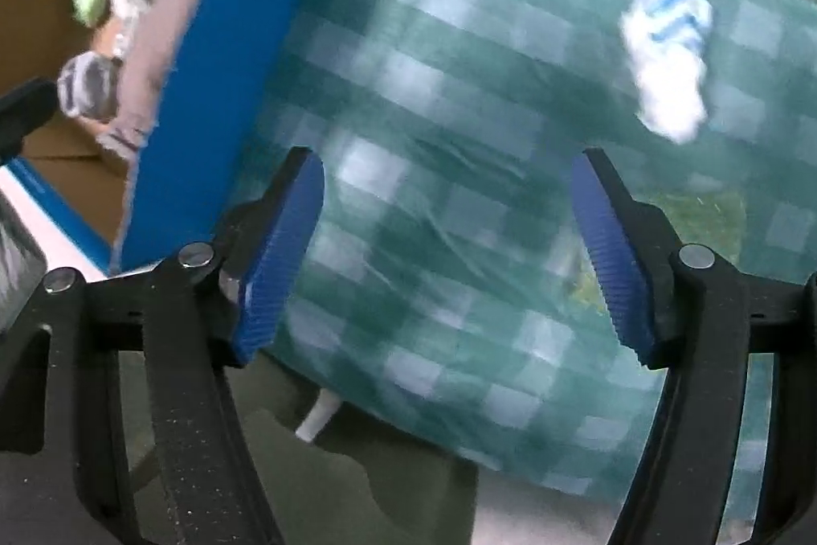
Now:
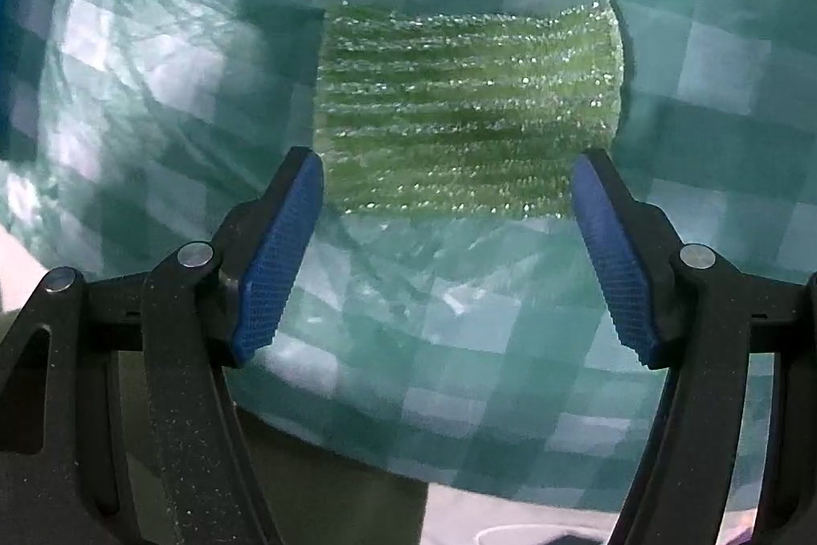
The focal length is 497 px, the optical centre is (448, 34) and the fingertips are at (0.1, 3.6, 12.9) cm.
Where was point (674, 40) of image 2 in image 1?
[768, 211]
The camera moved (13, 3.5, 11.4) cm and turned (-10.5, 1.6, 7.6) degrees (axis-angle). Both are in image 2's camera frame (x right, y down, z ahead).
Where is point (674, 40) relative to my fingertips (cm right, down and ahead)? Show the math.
Same point in image 1: (768, 211)
Lens distortion: too large to triangulate
Estimated depth ≈ 16.7 cm
Right of the camera ≈ 8.2 cm
Down from the camera ≈ 0.2 cm
Offset = (right, down, depth) - fingertips = (8.2, 0.2, 16.7) - (0.1, 3.6, 12.9) = (8.1, -3.4, 3.8) cm
Between the fingers? no
